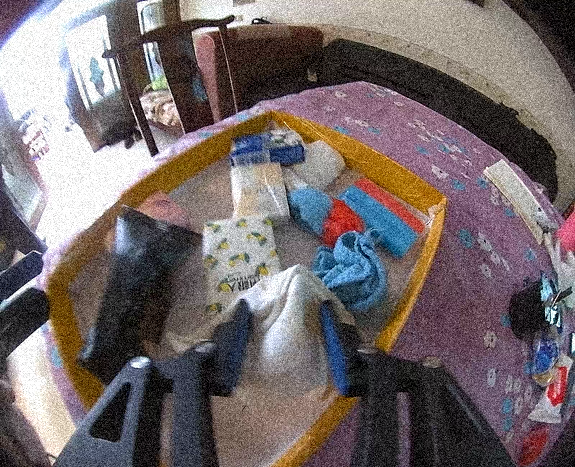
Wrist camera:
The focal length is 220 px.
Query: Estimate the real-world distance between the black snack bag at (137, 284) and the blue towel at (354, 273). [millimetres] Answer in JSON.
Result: {"result_mm": 132}
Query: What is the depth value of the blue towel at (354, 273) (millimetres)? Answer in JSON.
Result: {"result_mm": 126}
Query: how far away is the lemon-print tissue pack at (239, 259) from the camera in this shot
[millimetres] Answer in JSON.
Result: {"result_mm": 143}
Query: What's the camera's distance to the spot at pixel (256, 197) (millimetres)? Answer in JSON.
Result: {"result_mm": 180}
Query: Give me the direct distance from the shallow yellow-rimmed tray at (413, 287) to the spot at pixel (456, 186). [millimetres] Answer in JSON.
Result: {"result_mm": 221}
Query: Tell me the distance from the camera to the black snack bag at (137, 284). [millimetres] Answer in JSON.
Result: {"result_mm": 112}
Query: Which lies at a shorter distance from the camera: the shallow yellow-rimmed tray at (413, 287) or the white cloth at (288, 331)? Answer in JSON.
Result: {"result": "white cloth"}
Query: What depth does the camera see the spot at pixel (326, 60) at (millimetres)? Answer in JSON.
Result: {"result_mm": 1093}
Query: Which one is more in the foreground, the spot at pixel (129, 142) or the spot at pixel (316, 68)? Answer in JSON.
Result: {"result": "spot at pixel (316, 68)"}
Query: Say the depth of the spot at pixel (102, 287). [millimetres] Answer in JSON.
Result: {"result_mm": 151}
